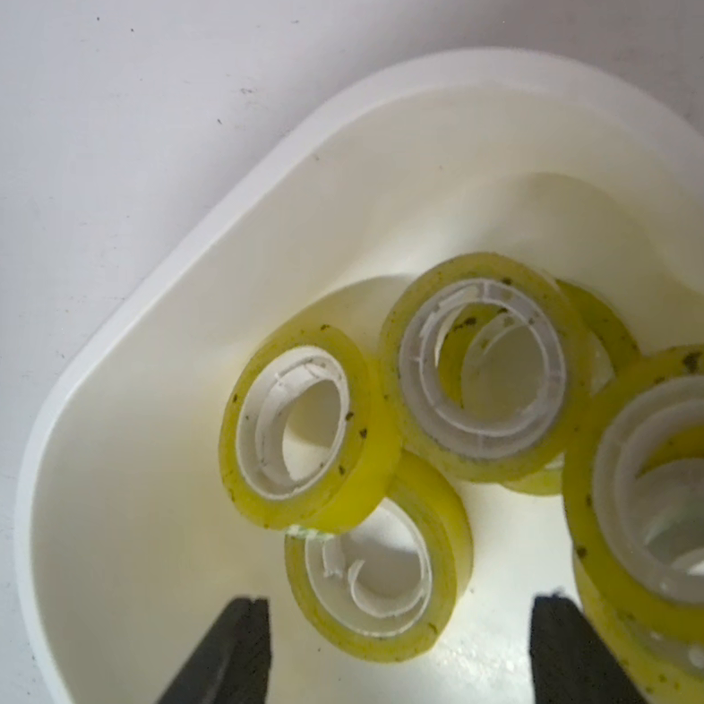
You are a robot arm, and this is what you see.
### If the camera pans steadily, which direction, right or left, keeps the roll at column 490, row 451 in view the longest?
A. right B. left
A

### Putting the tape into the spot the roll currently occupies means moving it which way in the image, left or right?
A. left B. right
B

